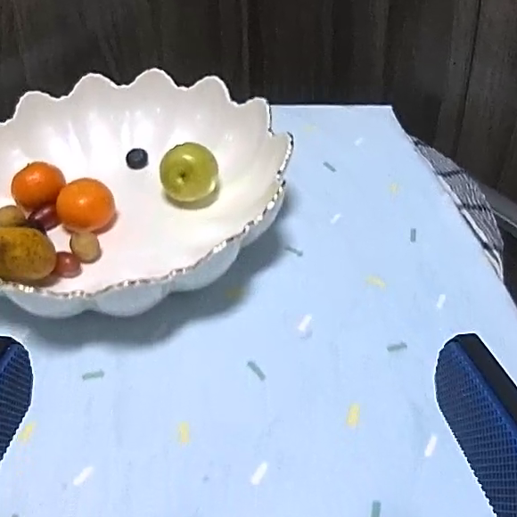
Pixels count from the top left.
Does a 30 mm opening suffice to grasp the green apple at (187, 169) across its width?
No
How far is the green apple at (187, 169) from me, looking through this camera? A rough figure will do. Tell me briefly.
Somewhere near 428 mm.
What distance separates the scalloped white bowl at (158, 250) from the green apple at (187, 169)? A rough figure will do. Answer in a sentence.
That's roughly 67 mm.
